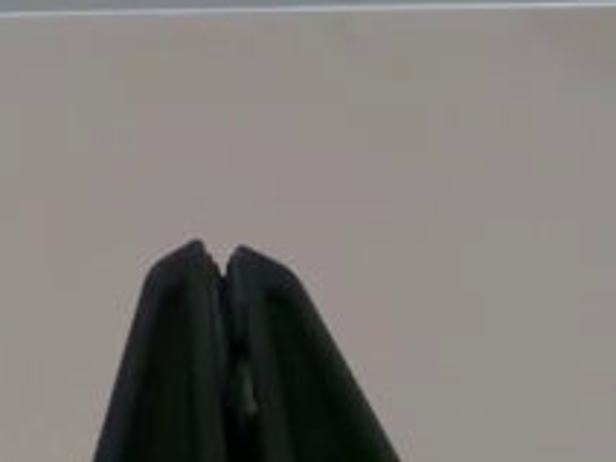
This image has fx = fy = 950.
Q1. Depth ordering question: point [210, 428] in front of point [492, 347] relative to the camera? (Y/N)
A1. Y

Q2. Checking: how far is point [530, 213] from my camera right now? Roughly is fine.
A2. 49 cm

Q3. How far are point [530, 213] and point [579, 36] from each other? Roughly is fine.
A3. 20 cm

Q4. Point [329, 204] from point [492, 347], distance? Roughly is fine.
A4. 12 cm

